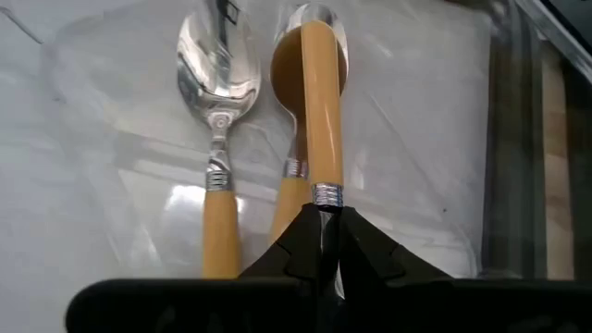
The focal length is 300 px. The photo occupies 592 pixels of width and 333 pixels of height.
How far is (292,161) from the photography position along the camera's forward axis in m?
0.14

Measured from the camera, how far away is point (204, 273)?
124 millimetres

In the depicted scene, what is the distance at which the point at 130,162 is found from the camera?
14.5cm

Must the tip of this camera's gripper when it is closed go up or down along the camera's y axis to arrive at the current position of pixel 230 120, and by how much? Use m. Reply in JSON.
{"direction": "up", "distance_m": 0.041}

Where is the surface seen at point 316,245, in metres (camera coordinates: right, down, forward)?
(0.004, 0.019, 0.075)

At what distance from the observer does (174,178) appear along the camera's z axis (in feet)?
0.47

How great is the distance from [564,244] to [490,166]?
0.162ft

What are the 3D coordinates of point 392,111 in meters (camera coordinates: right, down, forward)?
(0.052, -0.032, 0.167)

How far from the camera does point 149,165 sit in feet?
0.47

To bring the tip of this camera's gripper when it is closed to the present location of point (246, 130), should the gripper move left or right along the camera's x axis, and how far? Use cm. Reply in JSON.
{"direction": "left", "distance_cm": 3.8}

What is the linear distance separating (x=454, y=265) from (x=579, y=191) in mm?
82

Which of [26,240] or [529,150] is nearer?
[26,240]

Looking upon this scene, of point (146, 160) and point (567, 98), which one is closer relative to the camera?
point (146, 160)

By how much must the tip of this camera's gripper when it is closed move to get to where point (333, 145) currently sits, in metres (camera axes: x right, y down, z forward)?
(0.002, -0.027, 0.001)

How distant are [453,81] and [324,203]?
132mm

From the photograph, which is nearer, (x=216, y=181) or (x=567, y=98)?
(x=216, y=181)

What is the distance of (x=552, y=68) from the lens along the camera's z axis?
0.593ft

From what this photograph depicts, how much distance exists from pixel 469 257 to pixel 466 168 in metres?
0.05

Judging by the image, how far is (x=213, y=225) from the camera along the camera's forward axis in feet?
0.42

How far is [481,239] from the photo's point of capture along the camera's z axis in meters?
0.15

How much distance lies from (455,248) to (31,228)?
0.644 feet

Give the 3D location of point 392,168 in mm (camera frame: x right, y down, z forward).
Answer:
(48, 0, 154)

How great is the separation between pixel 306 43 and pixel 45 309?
0.514ft

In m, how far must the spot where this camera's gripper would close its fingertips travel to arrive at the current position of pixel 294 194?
0.03

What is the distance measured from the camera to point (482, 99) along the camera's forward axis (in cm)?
17.9
